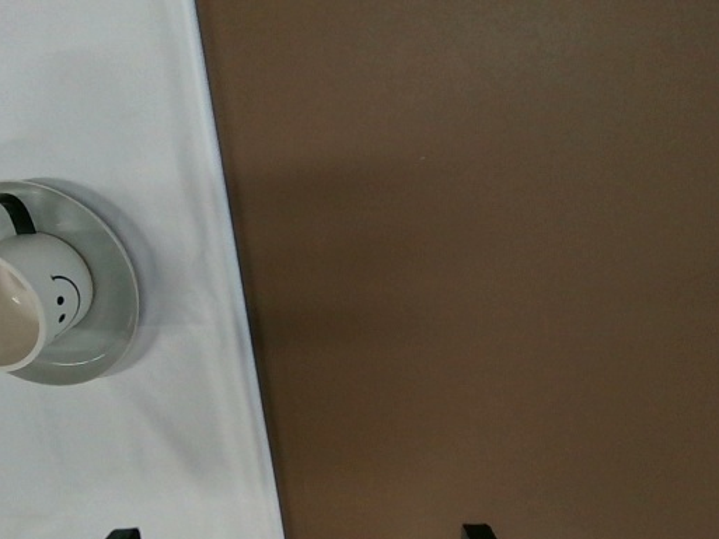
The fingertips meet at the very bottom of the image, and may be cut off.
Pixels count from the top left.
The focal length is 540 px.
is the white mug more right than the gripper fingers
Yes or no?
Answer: No
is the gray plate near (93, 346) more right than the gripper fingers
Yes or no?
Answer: No
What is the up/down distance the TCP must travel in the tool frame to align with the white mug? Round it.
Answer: 2 in up
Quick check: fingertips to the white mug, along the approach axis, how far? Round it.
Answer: 13 in
